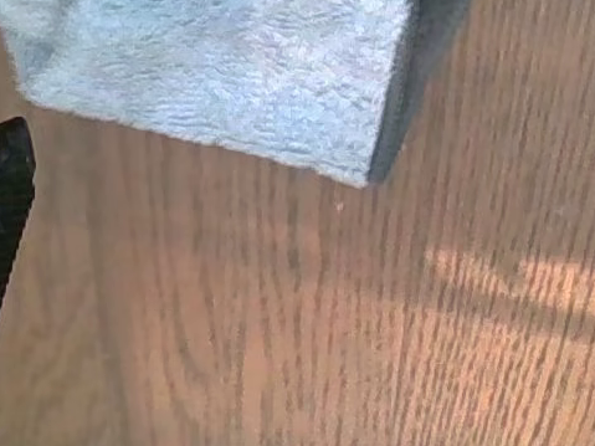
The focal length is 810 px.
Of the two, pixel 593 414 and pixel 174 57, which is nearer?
pixel 174 57

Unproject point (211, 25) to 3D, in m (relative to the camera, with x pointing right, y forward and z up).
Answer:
(-0.026, 0.237, 0.058)

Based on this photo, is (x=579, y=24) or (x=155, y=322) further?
(x=155, y=322)

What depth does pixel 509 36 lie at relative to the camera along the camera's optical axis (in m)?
0.26

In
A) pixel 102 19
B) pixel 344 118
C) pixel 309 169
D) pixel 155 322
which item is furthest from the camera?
pixel 155 322

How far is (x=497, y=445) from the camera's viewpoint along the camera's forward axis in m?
0.35

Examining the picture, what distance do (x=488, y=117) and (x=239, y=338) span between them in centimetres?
13.3

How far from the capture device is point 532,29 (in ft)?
0.83

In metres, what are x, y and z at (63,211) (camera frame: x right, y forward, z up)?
(-0.088, 0.302, 0.004)

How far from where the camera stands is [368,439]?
1.166 feet

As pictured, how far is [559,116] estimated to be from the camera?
0.27m

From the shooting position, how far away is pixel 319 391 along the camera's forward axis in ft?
1.13

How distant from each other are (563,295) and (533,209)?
0.134ft

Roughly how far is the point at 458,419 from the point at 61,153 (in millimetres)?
195

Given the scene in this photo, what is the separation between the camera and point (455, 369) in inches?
13.06

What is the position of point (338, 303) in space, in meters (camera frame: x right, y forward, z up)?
(0.015, 0.318, -0.031)

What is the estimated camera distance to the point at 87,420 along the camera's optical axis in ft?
1.18

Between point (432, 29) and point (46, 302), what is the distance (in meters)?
0.19

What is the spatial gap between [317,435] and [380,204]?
0.12m

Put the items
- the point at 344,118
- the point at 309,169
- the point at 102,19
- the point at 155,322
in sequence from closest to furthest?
the point at 102,19 < the point at 344,118 < the point at 309,169 < the point at 155,322

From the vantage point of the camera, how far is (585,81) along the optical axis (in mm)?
262

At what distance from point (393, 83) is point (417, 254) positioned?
3.02 inches

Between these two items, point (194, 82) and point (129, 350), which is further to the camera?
point (129, 350)
